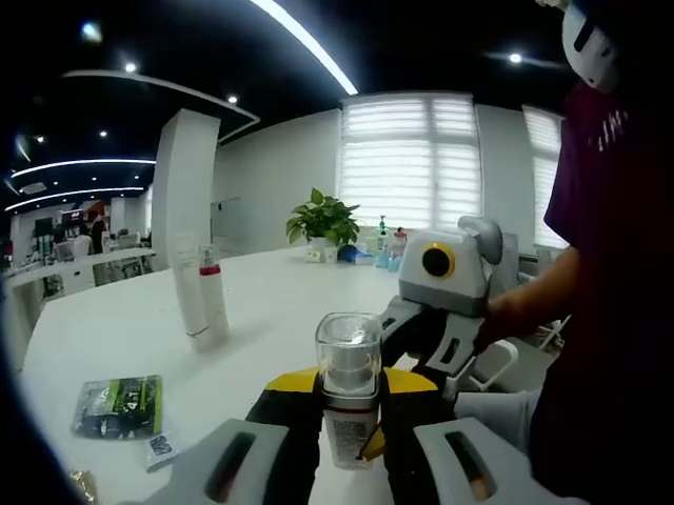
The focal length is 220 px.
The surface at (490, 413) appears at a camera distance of 9 in.
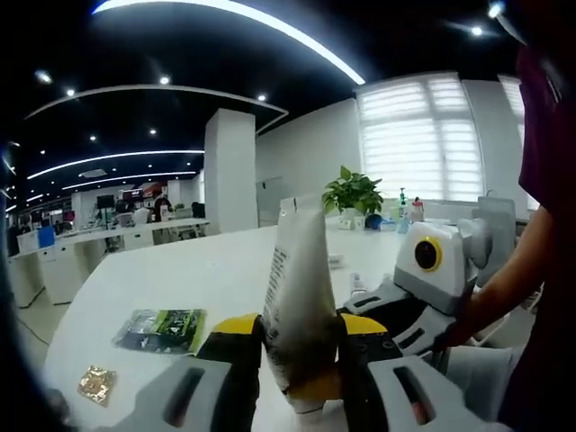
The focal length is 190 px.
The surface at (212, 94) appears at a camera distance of 91 in.
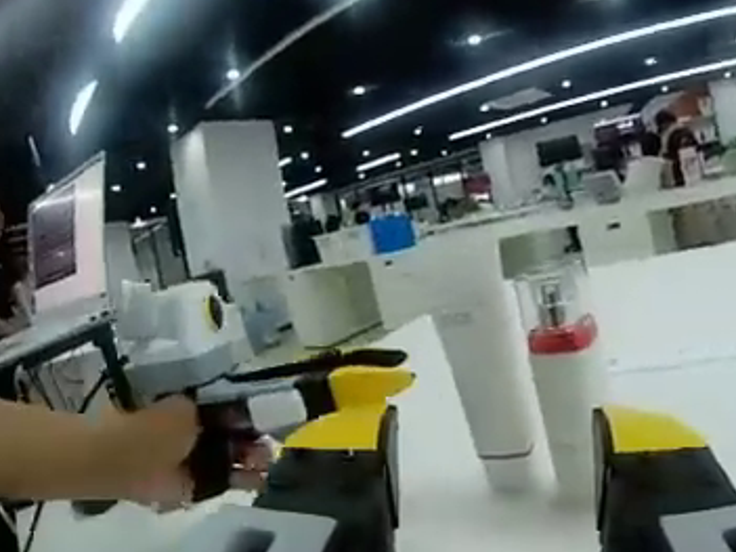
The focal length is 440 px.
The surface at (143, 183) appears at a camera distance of 212 in.
